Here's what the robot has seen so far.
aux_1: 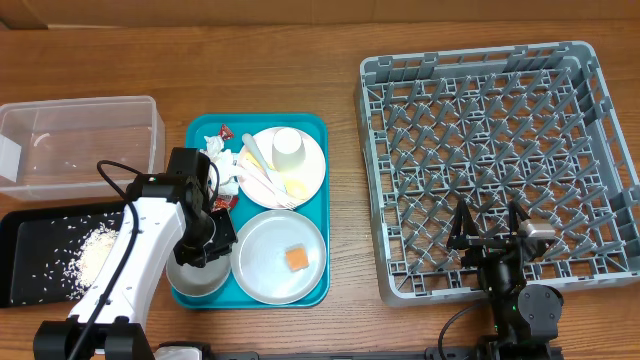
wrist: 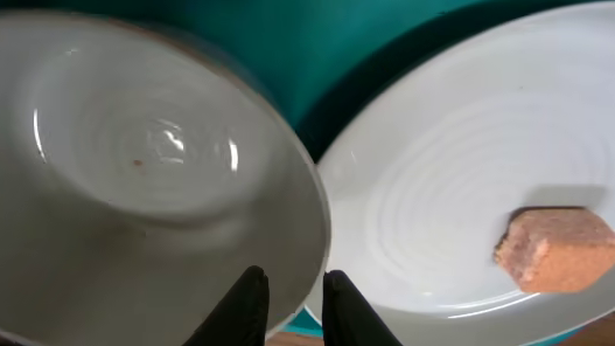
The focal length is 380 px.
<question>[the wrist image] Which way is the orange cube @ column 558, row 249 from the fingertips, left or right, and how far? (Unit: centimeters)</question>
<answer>right by 10.9</answer>
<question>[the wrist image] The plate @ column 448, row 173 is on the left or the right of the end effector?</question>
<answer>right</answer>
